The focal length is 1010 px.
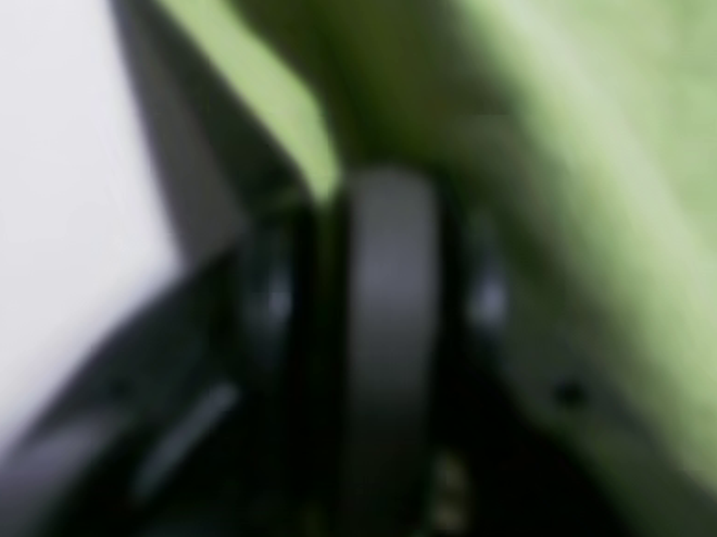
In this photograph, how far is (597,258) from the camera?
0.394 feet

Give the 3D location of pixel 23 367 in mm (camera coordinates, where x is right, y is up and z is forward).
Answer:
(-37, -11, 109)

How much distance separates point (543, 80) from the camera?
11.4 cm

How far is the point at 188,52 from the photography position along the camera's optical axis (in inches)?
4.56

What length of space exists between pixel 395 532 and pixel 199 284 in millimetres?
32

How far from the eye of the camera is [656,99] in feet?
0.510

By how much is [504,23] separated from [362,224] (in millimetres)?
30

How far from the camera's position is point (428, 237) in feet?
0.333

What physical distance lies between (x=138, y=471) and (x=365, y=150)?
54 mm

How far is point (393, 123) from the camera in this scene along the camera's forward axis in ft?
0.388

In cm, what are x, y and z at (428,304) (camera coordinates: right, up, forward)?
(0.7, -0.4, 9.9)

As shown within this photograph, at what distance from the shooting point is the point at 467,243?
0.102 metres

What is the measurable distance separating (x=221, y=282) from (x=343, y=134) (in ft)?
0.090

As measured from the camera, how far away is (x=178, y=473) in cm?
8.3

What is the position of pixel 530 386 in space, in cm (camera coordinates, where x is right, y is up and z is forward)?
(1.5, -1.0, 8.7)

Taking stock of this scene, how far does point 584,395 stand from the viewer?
3.37 inches
